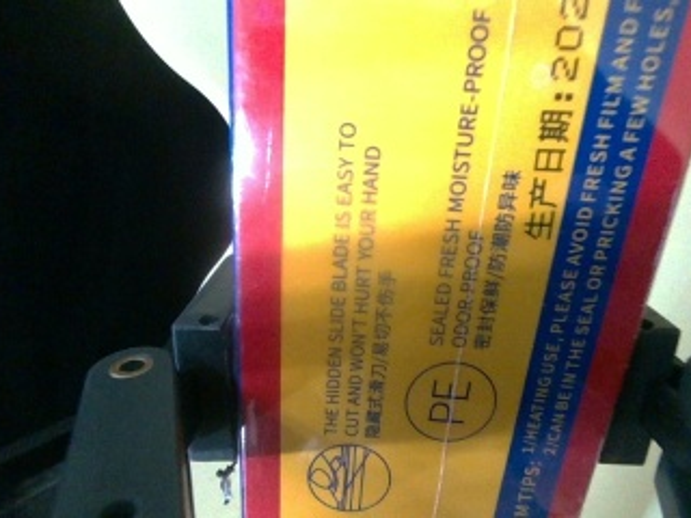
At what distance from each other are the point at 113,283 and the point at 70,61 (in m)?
0.35

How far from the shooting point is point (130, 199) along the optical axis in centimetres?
78.1

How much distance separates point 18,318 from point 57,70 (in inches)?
15.03

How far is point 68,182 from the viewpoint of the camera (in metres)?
0.73

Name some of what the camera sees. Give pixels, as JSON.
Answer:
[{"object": "box", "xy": [437, 236]}]

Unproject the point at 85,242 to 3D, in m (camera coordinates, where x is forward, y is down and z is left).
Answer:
(0.766, -0.026, 0.422)

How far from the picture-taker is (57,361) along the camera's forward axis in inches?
30.88

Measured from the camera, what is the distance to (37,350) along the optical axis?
0.76m

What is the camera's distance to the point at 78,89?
710 mm

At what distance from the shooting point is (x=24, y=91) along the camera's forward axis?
26.50 inches

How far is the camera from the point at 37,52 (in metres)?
0.67

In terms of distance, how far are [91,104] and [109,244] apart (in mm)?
222

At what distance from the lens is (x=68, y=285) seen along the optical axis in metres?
0.77

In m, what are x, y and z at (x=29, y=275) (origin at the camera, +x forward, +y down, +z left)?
(0.730, 0.025, 0.489)
